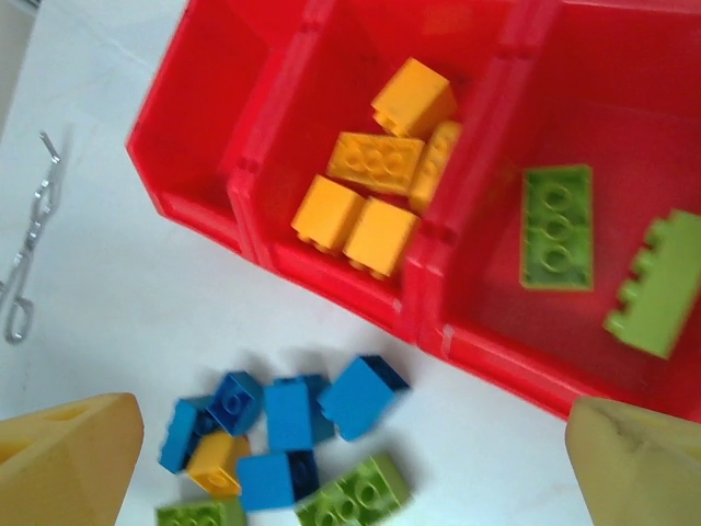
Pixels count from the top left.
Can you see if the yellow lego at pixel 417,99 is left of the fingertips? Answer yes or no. No
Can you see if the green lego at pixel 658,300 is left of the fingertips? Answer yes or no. No
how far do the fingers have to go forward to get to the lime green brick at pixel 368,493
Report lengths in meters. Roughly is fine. About 0.09 m
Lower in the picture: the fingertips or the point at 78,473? The point at 78,473
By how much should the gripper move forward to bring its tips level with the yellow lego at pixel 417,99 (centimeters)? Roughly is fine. About 21 cm
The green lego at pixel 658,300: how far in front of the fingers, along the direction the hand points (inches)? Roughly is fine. About 4 in
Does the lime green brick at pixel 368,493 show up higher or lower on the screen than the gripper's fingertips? Lower
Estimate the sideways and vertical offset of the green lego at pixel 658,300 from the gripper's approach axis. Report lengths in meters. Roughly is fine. 0.13 m right, then 0.03 m down
